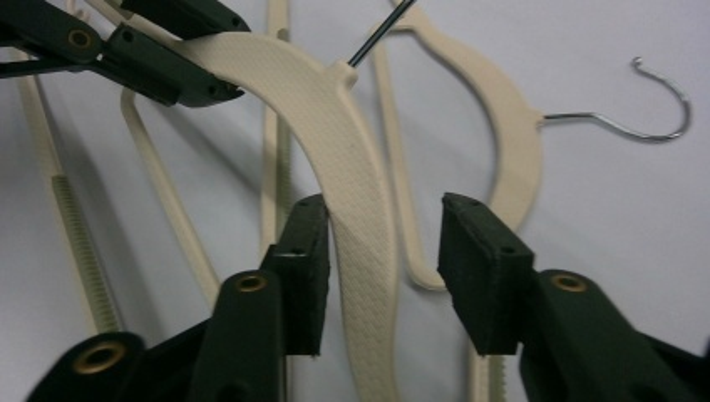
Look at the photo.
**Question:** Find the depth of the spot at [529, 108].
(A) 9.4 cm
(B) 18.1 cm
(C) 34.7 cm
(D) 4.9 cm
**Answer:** (B) 18.1 cm

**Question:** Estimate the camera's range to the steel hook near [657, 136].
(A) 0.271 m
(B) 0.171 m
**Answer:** (B) 0.171 m

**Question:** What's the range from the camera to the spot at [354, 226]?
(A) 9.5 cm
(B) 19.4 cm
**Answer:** (A) 9.5 cm

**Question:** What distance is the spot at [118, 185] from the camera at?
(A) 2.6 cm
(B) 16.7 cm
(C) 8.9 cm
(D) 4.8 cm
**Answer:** (B) 16.7 cm

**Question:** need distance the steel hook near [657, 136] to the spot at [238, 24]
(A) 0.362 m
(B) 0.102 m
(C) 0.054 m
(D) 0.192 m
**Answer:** (D) 0.192 m

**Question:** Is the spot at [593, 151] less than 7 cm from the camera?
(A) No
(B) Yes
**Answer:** (A) No

